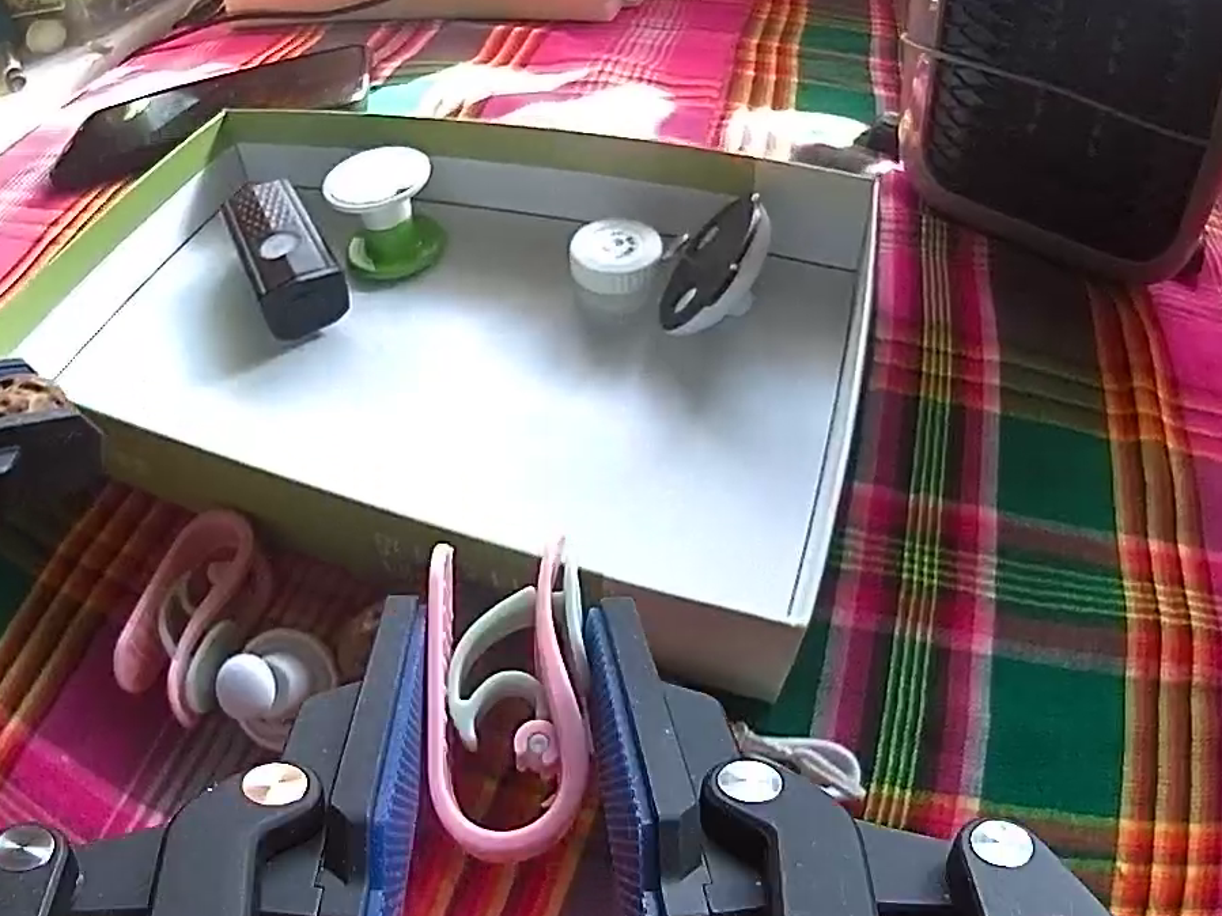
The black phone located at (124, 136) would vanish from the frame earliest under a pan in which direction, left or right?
right
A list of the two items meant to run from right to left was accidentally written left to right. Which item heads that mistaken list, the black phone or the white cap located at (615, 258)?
the black phone
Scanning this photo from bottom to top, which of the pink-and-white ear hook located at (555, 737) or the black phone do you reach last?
the black phone
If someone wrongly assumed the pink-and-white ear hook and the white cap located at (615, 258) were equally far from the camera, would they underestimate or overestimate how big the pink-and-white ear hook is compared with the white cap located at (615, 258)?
overestimate
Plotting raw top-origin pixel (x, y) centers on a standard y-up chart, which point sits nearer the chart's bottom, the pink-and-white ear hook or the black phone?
the black phone
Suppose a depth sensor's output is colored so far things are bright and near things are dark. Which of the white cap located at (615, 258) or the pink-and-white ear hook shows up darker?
the pink-and-white ear hook
